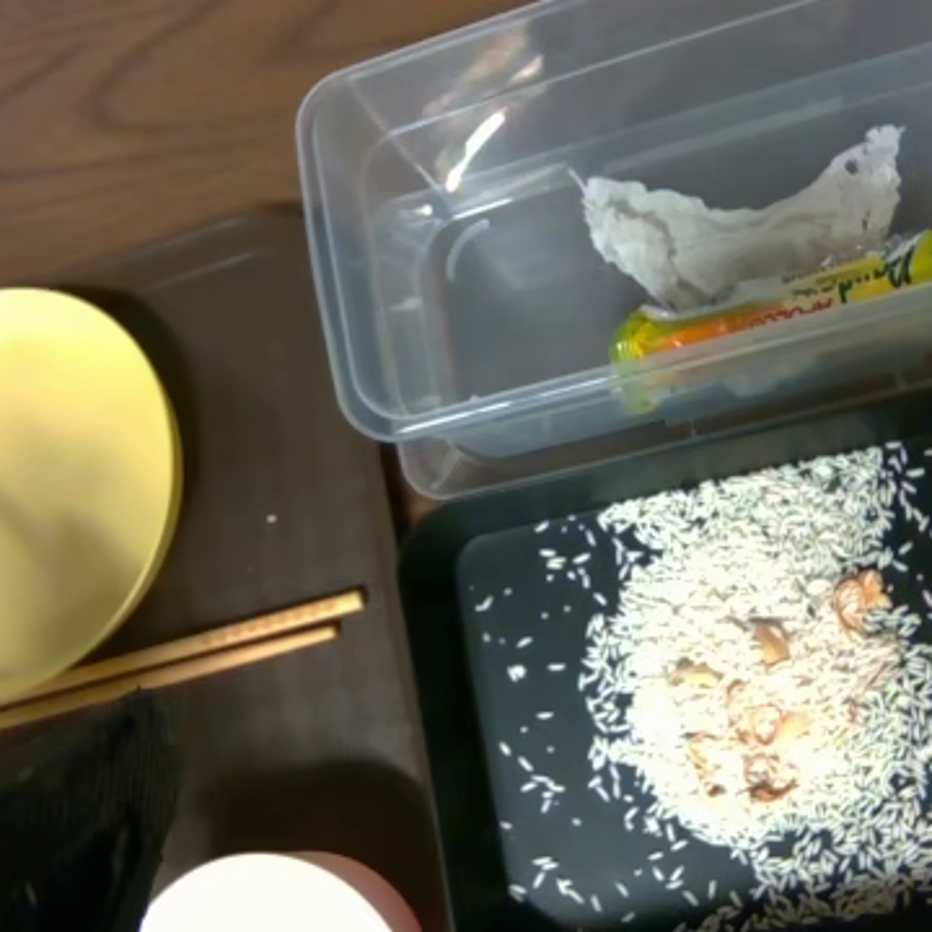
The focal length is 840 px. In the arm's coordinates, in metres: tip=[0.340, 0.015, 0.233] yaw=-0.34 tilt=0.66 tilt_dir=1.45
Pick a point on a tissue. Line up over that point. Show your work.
Tissue: at (731, 221)
Where the gripper would land: (686, 682)
Gap right in the image ~ 0.022 m
Gap up in the image ~ 0.180 m
Image right, in the arm's axes = (cos(yaw), sin(yaw)) = (cos(-0.34), sin(-0.34)) = (0.943, -0.333)
Image up, in the arm's axes = (-sin(yaw), cos(yaw)) = (0.333, 0.943)
Move = gap right * image right + gap up * image up = 0.022 * (0.943, -0.333) + 0.180 * (0.333, 0.943) = (0.081, 0.162) m
Goal = tip + move = (0.340, 0.015) + (0.081, 0.162) = (0.421, 0.177) m
Length of the move = sqrt(0.081**2 + 0.162**2) = 0.181 m
Already lined up (within 0.02 m)? 0.181 >= 0.02, so no
